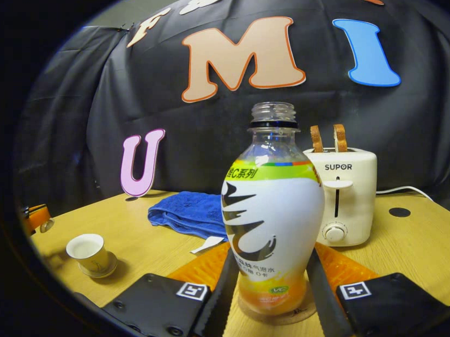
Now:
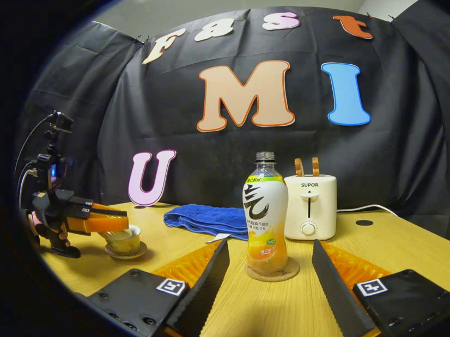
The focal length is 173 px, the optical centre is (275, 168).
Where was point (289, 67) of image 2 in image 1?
[292, 22]
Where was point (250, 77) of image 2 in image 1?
[244, 35]
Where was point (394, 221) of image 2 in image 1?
[431, 209]
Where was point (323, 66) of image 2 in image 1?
[335, 22]
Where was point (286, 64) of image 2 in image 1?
[289, 19]
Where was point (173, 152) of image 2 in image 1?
[162, 131]
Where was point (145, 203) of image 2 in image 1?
[137, 193]
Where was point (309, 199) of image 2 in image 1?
[338, 191]
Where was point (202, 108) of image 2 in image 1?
[187, 75]
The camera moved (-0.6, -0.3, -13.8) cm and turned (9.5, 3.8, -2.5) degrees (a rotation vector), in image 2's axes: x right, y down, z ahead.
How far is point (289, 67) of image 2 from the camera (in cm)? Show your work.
In image 1: (292, 22)
Lens distortion: too large to triangulate
Estimated depth ≈ 55.2 cm
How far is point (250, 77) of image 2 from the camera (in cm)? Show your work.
In image 1: (244, 35)
Lens distortion: too large to triangulate
Estimated depth ≈ 56.9 cm
